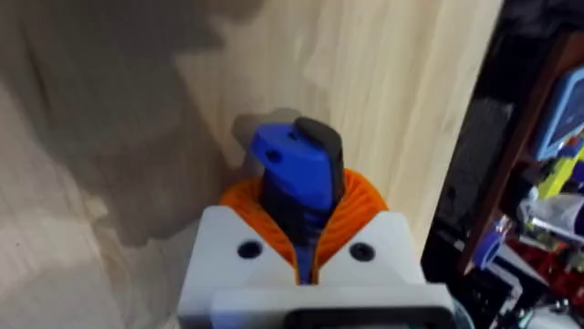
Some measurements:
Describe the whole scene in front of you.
My white gripper with orange fingers is at a blue and black object over a pale wooden surface, which has shadows across it. To the right, beyond the edge of the wood, is a dark area with a jumble of colorful items. The picture is somewhat blurry.
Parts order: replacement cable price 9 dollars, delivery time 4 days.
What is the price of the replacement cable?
9 dollars
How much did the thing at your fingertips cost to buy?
Can't tell from the photo.
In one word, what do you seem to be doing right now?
Grasping
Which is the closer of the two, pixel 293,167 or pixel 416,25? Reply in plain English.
That's pixel 293,167.
